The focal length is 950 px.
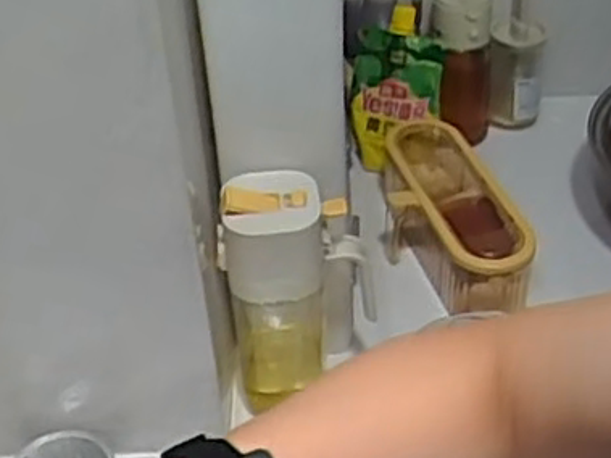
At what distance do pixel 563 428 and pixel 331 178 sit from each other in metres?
0.387

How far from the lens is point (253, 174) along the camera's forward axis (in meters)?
0.690

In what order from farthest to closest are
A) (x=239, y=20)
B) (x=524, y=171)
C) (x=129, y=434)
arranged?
(x=524, y=171), (x=129, y=434), (x=239, y=20)

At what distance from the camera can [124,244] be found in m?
0.628

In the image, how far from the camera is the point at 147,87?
0.545m

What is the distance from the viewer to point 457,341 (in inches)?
16.26

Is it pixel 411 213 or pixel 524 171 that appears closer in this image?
pixel 411 213

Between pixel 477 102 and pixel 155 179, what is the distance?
509mm

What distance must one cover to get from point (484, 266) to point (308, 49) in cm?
25.2

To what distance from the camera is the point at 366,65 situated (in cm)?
96.5

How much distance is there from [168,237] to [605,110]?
0.503m

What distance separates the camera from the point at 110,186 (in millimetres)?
596

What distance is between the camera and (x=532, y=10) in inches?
40.13

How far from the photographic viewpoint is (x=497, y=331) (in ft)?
1.349

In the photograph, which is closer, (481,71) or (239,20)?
(239,20)

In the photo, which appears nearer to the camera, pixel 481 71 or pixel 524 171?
pixel 481 71

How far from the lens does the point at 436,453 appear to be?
1.311ft

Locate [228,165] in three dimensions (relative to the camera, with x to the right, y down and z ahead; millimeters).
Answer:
(-56, -47, 696)

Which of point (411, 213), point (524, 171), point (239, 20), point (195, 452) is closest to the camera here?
point (195, 452)

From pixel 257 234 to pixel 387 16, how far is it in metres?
0.393

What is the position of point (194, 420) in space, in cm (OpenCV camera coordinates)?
(-8.3, 14.3, 72.0)

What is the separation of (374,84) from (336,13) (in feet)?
1.056

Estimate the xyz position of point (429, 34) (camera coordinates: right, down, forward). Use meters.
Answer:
(0.123, -0.192, 0.936)
